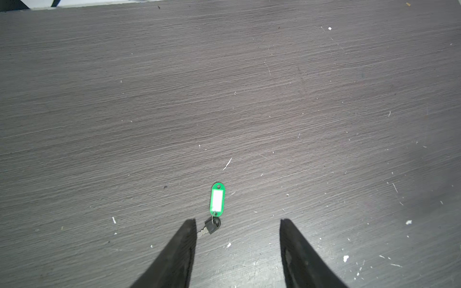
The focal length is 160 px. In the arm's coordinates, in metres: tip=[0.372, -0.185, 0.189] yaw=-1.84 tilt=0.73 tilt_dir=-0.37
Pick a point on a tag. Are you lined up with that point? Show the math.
Tag: at (217, 199)
Going straight down, the gripper lands at: (224, 201)
Offset right in the image ≈ -0.011 m
Offset up in the image ≈ 0.003 m
Image right, in the arm's axes = (cos(yaw), sin(yaw)) = (cos(-1.84), sin(-1.84)) = (-0.266, -0.964)
Image up, in the arm's axes = (-sin(yaw), cos(yaw)) = (0.964, -0.266)
Move = offset right * image right + offset up * image up = -0.011 * (-0.266, -0.964) + 0.003 * (0.964, -0.266) = (0.006, 0.010) m
Target = tip + move = (0.372, -0.185) + (0.006, 0.010) = (0.378, -0.175) m
Length of the move = sqrt(0.006^2 + 0.010^2) = 0.012 m
Lined up (within 0.02 m)? 0.012 < 0.02, so yes
